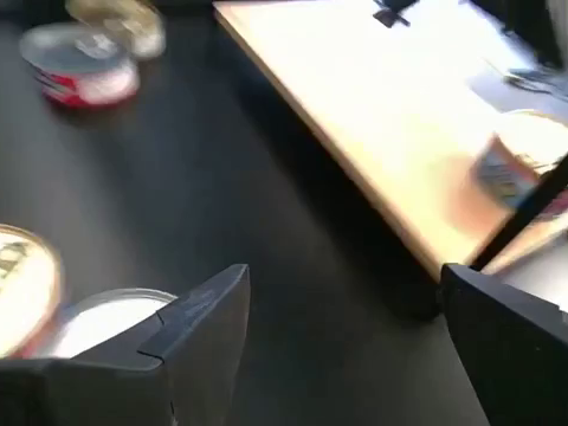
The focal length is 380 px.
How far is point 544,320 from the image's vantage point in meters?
0.067

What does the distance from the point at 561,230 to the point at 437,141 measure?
0.409ft

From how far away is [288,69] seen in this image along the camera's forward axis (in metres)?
0.386

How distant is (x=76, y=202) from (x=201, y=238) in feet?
0.315

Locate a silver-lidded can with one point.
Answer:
(105,326)

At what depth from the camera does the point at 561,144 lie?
282mm

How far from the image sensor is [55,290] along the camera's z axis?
0.668ft

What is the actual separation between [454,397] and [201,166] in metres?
0.258

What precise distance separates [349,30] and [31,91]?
35.6 centimetres

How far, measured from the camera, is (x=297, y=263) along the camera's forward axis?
283 millimetres

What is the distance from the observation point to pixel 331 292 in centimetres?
27.0

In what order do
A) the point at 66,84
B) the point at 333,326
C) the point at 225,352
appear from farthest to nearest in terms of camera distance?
the point at 66,84 → the point at 333,326 → the point at 225,352

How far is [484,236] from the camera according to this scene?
0.879 feet

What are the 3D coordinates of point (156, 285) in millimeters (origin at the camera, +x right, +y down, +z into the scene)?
(-82, 47, 256)

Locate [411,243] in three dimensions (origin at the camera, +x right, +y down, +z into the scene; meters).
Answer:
(0.090, 0.021, 0.266)

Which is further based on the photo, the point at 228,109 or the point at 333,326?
the point at 228,109

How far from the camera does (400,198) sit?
0.285 metres

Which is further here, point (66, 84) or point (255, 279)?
point (66, 84)
